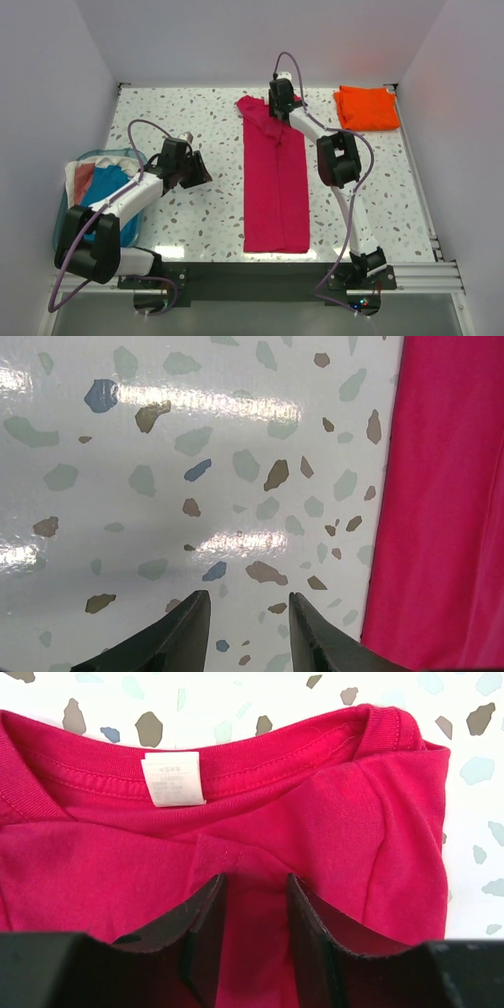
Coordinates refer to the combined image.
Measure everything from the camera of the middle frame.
How distant is the pink strip at [458, 501] from the gripper fingertips, in centimetres? No need to be exact. Number only.
Answer:
20
